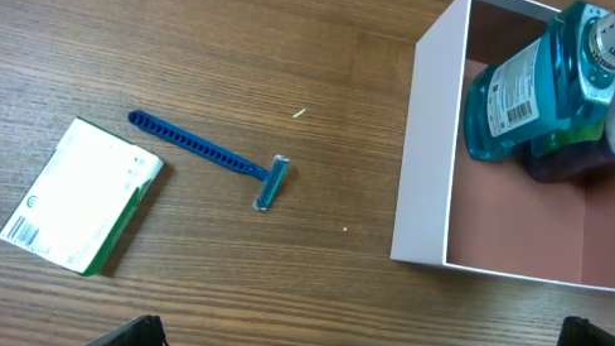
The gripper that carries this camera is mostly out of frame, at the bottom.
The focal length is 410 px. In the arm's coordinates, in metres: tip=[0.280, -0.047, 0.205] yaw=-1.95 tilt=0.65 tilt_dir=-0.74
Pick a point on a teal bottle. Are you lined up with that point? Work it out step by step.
Teal bottle: pixel (540, 95)
Where the gripper would land if lowered straight down: (283, 278)
Offset right in the picture ≈ 0.149 m
Offset up in the picture ≈ 0.120 m
Picture right, in the arm's axes = (cos(yaw), sin(yaw)) = (cos(-1.95), sin(-1.95)) = (-0.370, -0.929)
Picture up, in the arm's axes = (-sin(yaw), cos(yaw)) = (0.929, -0.370)
Move = offset right * picture right + offset up * picture up = 0.149 * (-0.370, -0.929) + 0.120 * (0.929, -0.370) = (0.056, -0.183) m
New position = tip + move = (0.280, -0.047) + (0.056, -0.183) = (0.336, -0.230) m
Distance to move = sqrt(0.056^2 + (-0.183)^2) = 0.191 m
Lined up (within 0.02 m)? 0.191 >= 0.02, so no
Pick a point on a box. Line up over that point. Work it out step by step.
Box: pixel (590, 234)
Where the gripper would land if lowered straight down: (283, 278)
Offset right in the picture ≈ 0.276 m
Offset up in the picture ≈ 0.037 m
Picture right, in the arm's axes = (cos(yaw), sin(yaw)) = (cos(-1.95), sin(-1.95)) = (-0.370, -0.929)
Picture up, in the arm's axes = (-sin(yaw), cos(yaw)) = (0.929, -0.370)
Move = offset right * picture right + offset up * picture up = 0.276 * (-0.370, -0.929) + 0.037 * (0.929, -0.370) = (-0.068, -0.270) m
New position = tip + move = (0.280, -0.047) + (-0.068, -0.270) = (0.212, -0.317) m
Distance to move = sqrt((-0.068)^2 + (-0.270)^2) = 0.278 m
Lined up before moving (within 0.02 m)? 0.278 >= 0.02, so no
